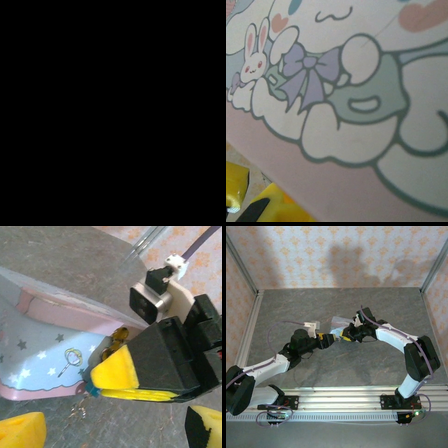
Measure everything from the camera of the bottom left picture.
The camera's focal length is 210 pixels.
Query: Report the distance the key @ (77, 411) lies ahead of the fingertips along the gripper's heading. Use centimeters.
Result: Approx. 13.2cm
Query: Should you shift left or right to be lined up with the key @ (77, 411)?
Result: Left
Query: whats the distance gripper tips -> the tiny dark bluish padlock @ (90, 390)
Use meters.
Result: Approx. 0.074m
